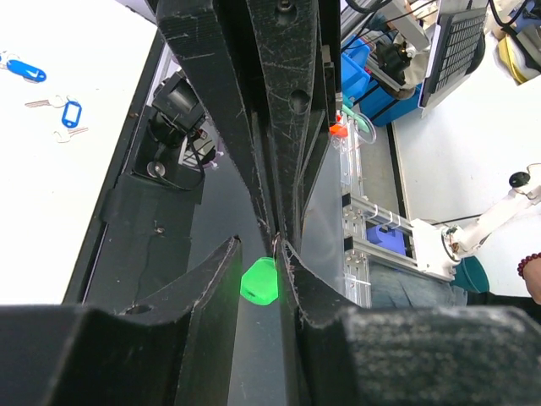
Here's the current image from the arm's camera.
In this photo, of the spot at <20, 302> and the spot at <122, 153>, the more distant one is the spot at <122, 153>.
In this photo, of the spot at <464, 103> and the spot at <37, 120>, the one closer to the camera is the spot at <37, 120>.
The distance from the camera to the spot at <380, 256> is 32 inches.
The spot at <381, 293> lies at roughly 34 inches from the camera.
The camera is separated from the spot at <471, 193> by 83 inches.
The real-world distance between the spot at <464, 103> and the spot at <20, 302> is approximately 105 inches.
